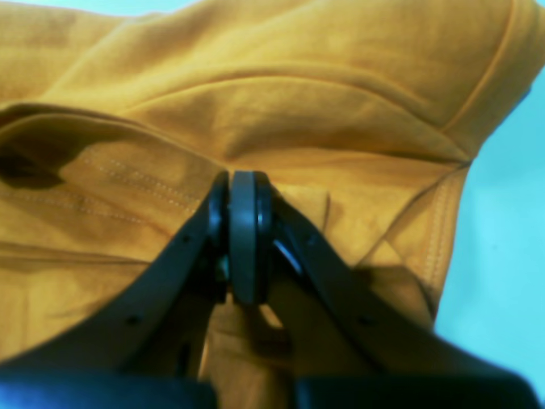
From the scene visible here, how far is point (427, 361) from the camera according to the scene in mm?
51

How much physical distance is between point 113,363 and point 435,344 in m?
0.053

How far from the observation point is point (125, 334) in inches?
2.04

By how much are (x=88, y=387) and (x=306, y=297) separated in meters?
0.050

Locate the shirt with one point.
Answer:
(279, 103)

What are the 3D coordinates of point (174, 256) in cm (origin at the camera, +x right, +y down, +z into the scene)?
(-2.4, 1.3, 7.6)

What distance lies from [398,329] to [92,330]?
0.055 meters

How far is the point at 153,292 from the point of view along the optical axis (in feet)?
0.208

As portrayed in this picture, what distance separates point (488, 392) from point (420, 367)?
1.0cm

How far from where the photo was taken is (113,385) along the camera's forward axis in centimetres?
3.5

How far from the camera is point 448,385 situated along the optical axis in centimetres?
3.9

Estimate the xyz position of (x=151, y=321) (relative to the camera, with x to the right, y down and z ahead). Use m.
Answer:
(-0.022, 0.021, 0.055)

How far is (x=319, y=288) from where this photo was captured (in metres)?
0.068

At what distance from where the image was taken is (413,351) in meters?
0.053

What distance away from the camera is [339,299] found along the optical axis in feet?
0.213
